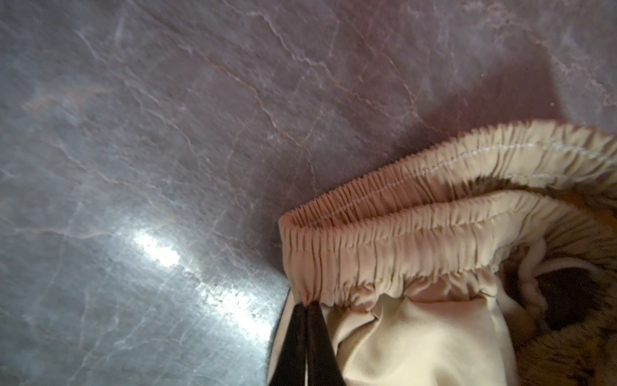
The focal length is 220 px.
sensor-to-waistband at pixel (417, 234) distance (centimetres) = 9.8
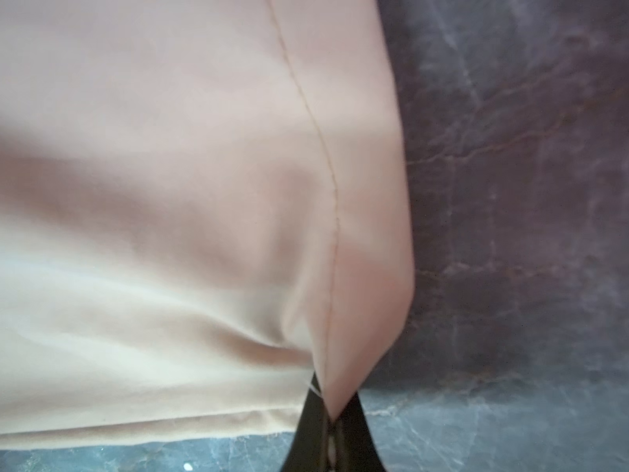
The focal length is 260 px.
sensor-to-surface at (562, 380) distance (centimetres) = 8.4
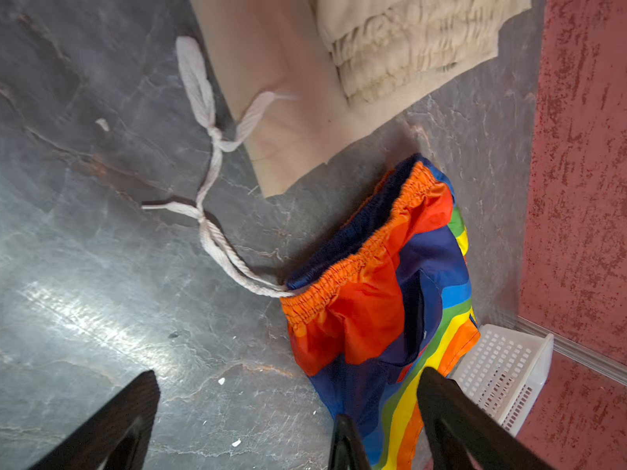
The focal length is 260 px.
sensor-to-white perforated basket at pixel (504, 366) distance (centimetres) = 55.2
